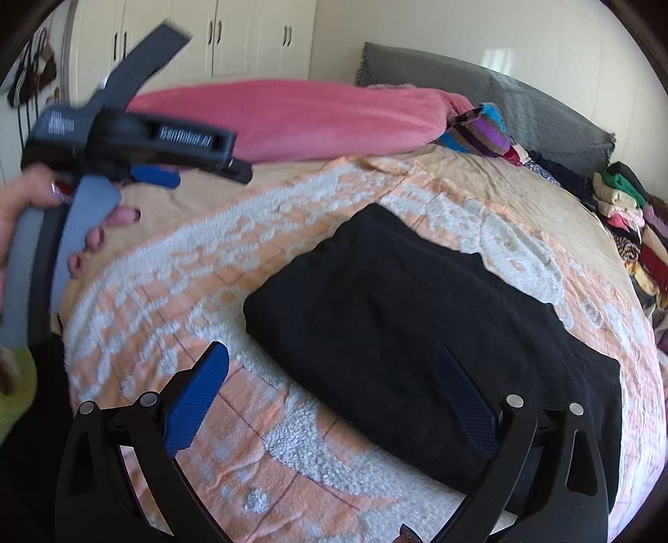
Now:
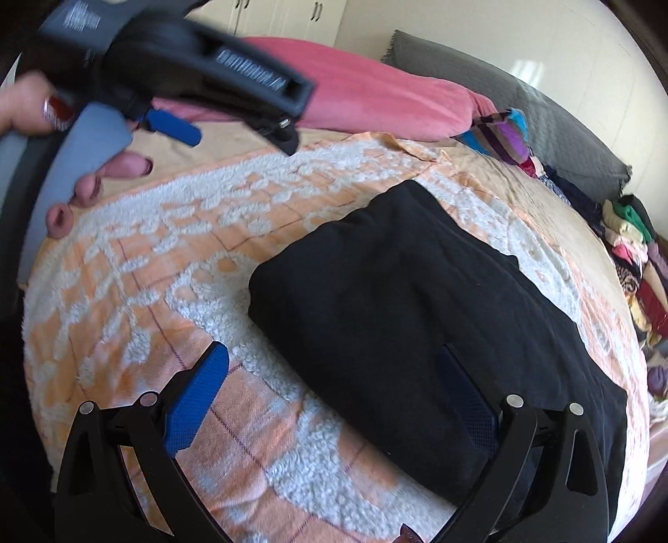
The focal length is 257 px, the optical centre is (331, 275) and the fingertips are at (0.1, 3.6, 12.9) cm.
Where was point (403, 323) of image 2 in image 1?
[356, 326]
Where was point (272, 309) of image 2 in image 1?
[261, 327]
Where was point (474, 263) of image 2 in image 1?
[428, 268]
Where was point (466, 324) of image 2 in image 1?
[414, 321]
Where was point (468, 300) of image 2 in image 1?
[417, 301]
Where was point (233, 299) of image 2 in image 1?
[234, 321]
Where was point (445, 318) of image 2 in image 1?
[394, 318]
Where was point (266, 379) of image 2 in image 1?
[261, 375]
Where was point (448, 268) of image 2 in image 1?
[401, 278]
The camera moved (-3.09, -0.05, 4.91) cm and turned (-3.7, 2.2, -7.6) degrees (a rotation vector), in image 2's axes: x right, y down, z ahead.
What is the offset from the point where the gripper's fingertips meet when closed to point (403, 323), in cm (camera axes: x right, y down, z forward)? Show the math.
Same point in image 1: (356, 326)
Lens distortion: small
Without the rotation = (356, 326) rotated by (3.7, -2.2, 7.6) degrees = (340, 311)
Parallax in x = 340 - 403 = -63 px
Pixels from centre = 340 - 331 = 9 px
Depth = (focal length * move right - pixels from centre * move ahead) / parallax = (257 * (-3.09) - 9 * 4.91) / (-63) = (-794.13 - 44.19) / (-63) = -838.32 / (-63) = 13.3 cm
Right of the camera = (x - centre x) * depth / focal length = (403 - 331) * 13.3 / 257 = 3.7 cm
Down from the camera = (y - centre y) * depth / focal length = (323 - 275) * 13.3 / 257 = 2.5 cm
Offset = (right, down, depth) - fingertips = (3.7, 2.5, 13.3) - (0.1, 3.6, 12.9) = (3.6, -1.1, 0.4) cm
Between the fingers? maybe
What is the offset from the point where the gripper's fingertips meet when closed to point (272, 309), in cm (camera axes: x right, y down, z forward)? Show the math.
Same point in image 1: (261, 327)
Lens distortion: too large to triangulate
Depth by eye: about 12.4 cm
Right of the camera = (x - centre x) * depth / focal length = (272 - 331) * 12.4 / 257 = -2.8 cm
Down from the camera = (y - centre y) * depth / focal length = (309 - 275) * 12.4 / 257 = 1.6 cm
Offset = (right, down, depth) - fingertips = (-2.8, 1.6, 12.4) - (0.1, 3.6, 12.9) = (-2.9, -2.0, -0.5) cm
Between the fingers? no
